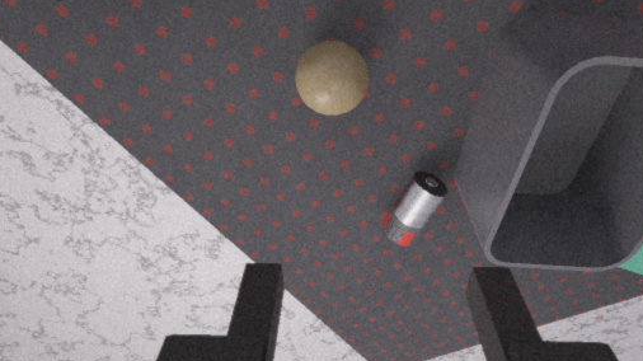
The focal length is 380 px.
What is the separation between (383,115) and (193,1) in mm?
127

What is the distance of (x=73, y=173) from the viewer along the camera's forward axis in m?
1.148

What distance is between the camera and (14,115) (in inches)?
40.75

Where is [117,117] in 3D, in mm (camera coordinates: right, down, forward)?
(-132, -41, 252)

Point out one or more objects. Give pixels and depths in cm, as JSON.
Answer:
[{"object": "bin", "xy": [588, 137], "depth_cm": 24.1}, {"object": "ball", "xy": [332, 78], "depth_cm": 18.8}, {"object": "battery", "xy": [414, 207], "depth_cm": 25.6}]

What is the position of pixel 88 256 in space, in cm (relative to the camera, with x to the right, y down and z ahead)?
(-80.5, 26.0, 136.9)

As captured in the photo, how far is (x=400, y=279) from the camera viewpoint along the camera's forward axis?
1.112 ft

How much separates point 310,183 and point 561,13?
0.184 metres

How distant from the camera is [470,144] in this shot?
0.238 m

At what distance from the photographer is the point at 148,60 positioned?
0.745 ft

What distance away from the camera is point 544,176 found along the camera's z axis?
10.29 inches

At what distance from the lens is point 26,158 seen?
1.121 m

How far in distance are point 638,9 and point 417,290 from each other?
0.847 feet

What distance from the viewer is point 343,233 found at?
0.307 meters
